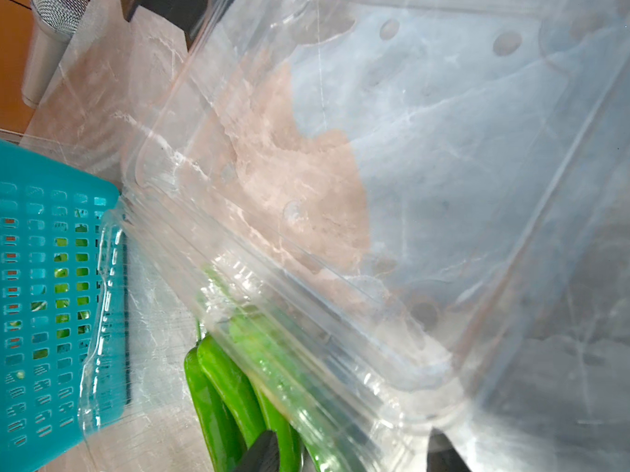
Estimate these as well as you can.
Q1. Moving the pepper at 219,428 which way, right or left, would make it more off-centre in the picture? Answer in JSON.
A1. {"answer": "left"}

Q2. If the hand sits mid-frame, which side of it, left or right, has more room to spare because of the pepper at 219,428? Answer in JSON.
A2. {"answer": "right"}

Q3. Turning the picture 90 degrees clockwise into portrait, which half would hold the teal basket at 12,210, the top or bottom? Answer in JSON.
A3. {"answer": "top"}

